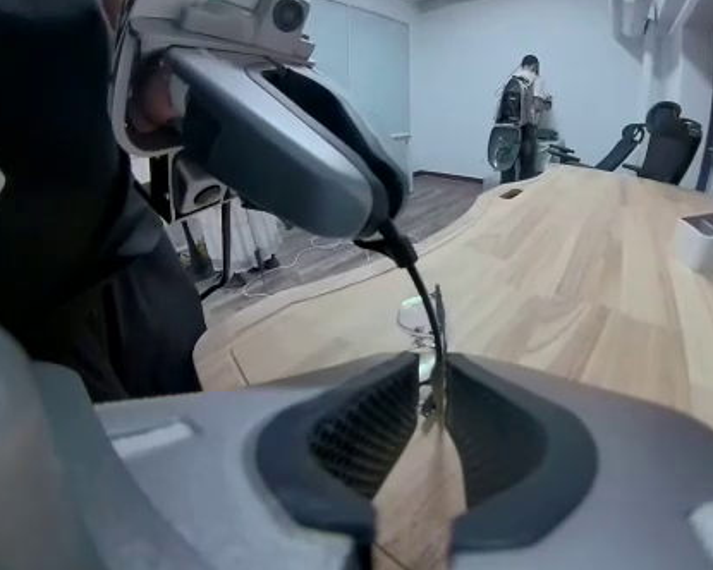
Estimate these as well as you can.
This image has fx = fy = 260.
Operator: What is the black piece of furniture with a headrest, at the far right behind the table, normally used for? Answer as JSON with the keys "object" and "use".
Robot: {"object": "office chair", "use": "sitting at a desk or table"}
Operator: Measure how far the person at [523, 115] and pixel [370, 16] are from each other.
Robot: Around 230.9 cm.
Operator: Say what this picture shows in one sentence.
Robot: Two grey grippers hold what looks like a pair of glasses above a light wooden table.
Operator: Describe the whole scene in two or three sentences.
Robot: A grey gripper with dark, ridged jaws fills the bottom of the view, and a second gripper reaches in from the upper left, with what looks like a pair of glasses held between them. Beyond them is a long wooden table with a wavy edge in a room with white walls and a grey wood-look floor. Someone in dark clothes is close by on the left, and another person with a backpack stands near the far wall.
